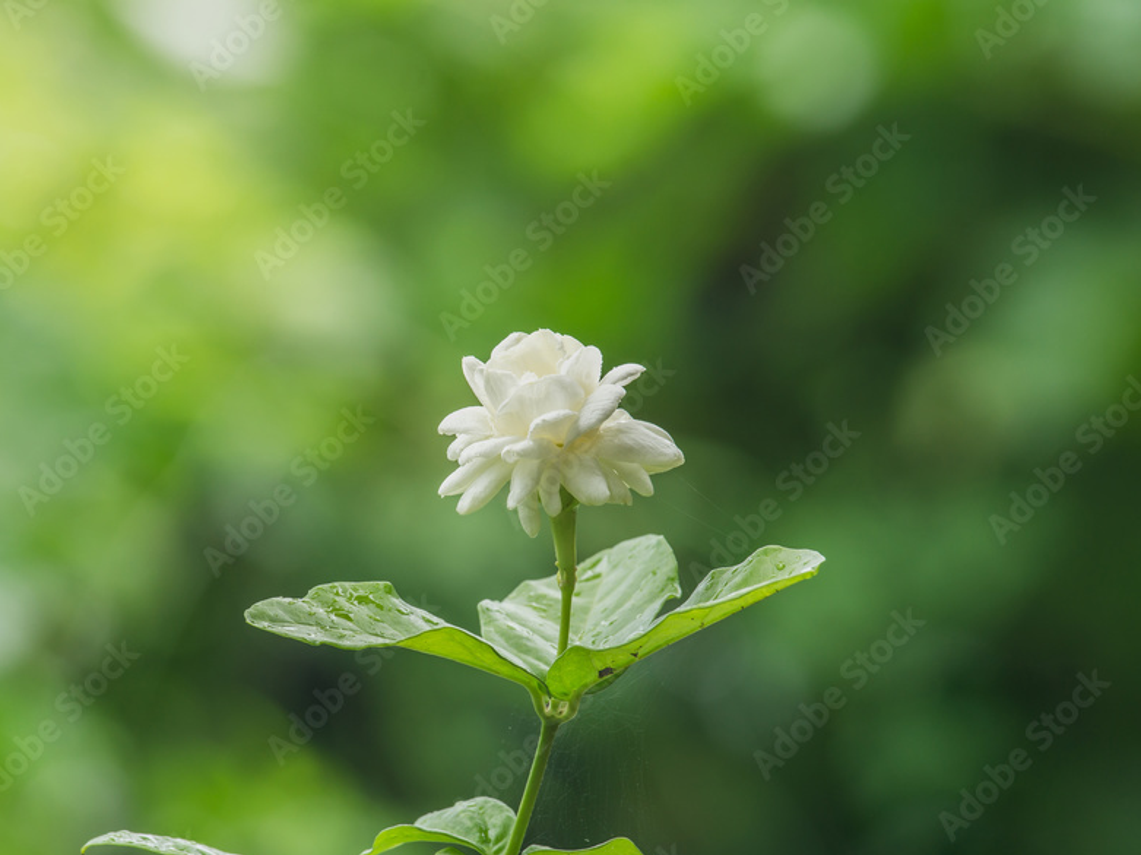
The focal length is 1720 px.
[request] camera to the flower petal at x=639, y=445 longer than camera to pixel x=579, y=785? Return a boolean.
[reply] false
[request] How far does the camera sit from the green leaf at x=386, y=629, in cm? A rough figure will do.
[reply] 30 cm
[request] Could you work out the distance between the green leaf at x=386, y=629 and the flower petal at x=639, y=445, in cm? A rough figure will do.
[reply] 5 cm
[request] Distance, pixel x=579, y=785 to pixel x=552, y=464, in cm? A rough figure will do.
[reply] 10 cm
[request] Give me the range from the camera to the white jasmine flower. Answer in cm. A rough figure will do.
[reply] 30 cm
